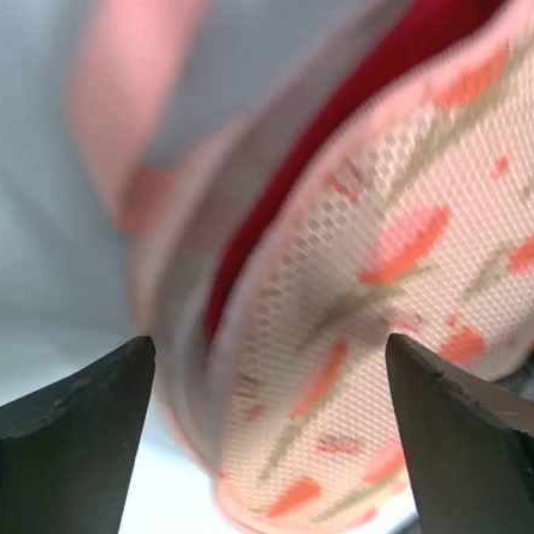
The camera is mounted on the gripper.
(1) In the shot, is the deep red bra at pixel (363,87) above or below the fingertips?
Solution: above
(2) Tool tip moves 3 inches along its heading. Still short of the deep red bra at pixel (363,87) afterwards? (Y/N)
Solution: N
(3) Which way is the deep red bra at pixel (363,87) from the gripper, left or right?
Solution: right
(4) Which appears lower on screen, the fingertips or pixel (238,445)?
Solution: pixel (238,445)
